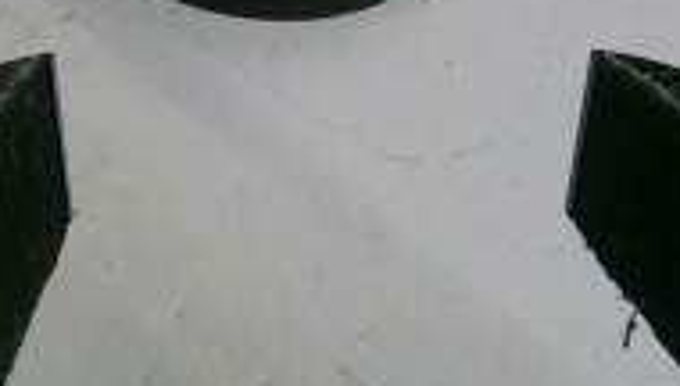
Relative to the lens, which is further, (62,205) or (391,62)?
(391,62)

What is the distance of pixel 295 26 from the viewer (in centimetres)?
26.8

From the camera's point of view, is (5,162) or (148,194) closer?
(5,162)

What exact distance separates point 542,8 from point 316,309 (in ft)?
0.506

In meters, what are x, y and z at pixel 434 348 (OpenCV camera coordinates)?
(0.024, 0.040, 0.206)

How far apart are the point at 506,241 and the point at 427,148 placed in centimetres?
3.7

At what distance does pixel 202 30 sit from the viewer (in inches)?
10.24

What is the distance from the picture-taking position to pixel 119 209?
8.42 inches

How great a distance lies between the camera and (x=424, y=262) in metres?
0.220

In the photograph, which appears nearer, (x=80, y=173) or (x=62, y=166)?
(x=62, y=166)

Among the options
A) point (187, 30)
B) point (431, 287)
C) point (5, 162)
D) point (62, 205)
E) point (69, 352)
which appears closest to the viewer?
point (5, 162)

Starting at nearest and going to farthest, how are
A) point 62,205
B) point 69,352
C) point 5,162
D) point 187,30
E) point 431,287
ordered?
point 5,162 → point 62,205 → point 69,352 → point 431,287 → point 187,30

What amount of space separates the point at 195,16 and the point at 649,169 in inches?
7.66

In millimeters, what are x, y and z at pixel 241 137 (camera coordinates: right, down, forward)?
(-30, -17, 235)

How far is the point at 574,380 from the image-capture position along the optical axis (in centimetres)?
20.8

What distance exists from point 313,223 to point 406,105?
0.186 feet

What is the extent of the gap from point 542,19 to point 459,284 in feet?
0.396

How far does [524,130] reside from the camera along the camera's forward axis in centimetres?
25.6

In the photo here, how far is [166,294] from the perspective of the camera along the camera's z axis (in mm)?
202

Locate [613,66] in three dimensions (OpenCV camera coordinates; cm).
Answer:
(3.6, -1.7, 10.8)

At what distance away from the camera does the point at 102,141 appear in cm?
22.6

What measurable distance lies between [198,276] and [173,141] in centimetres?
4.7

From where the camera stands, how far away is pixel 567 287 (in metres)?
0.223
